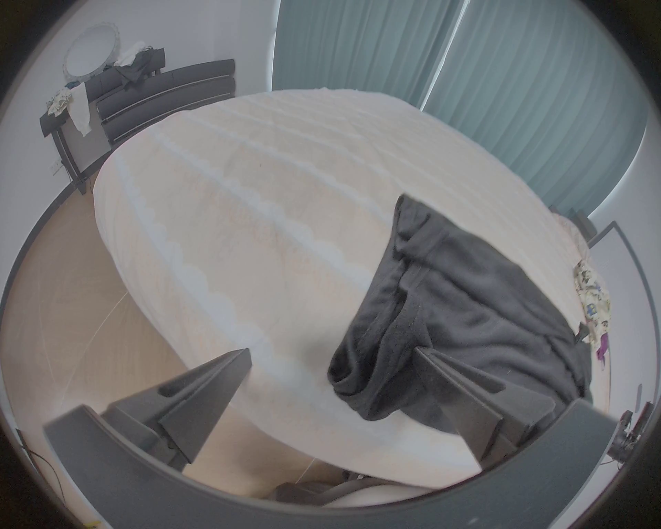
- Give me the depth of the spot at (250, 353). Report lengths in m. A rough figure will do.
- 0.09 m
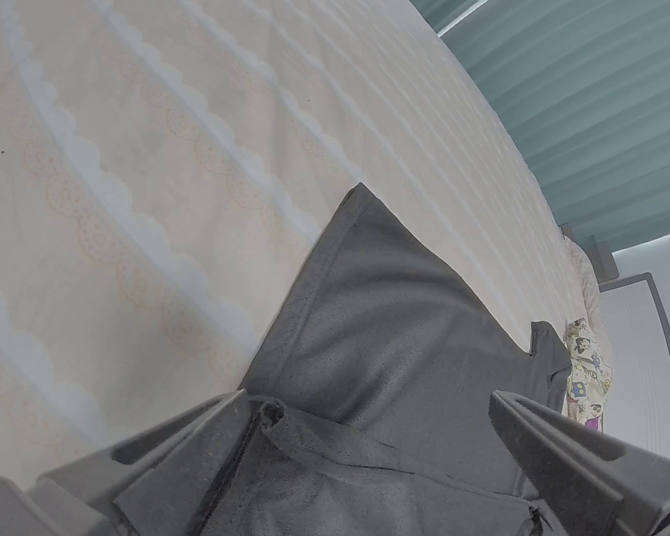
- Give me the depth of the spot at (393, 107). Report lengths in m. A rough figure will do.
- 0.31 m
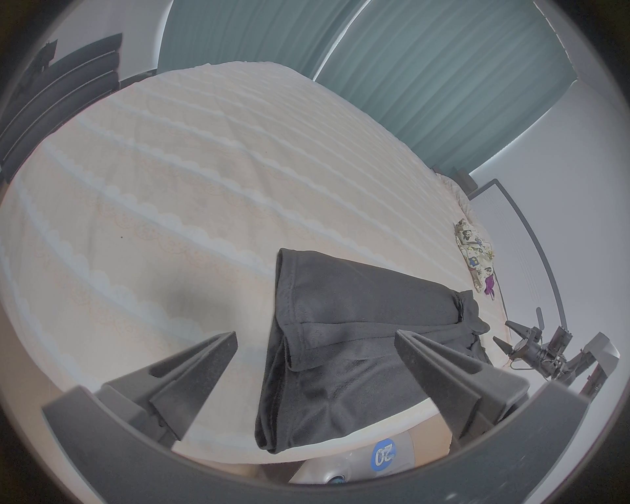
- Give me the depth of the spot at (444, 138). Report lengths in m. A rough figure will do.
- 1.19 m
